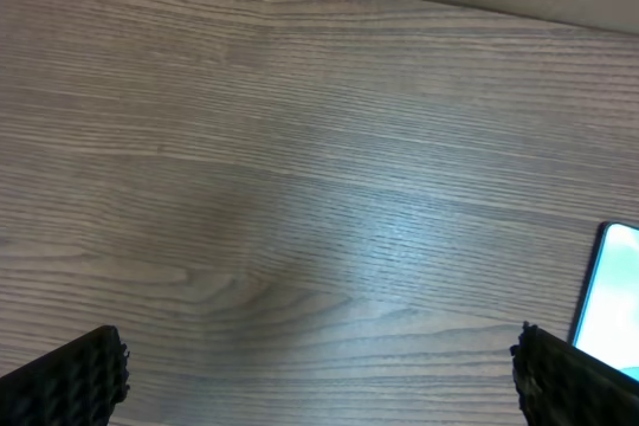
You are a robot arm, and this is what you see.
- Lateral offset direction of the phone relative to the TCP: left or right?
A) right
B) left
- A) right
- From the fingertips, how far forward (along the gripper axis) is the phone?
A) 10.2 centimetres
B) 6.3 centimetres
C) 3.8 centimetres
D) 16.7 centimetres
- D) 16.7 centimetres
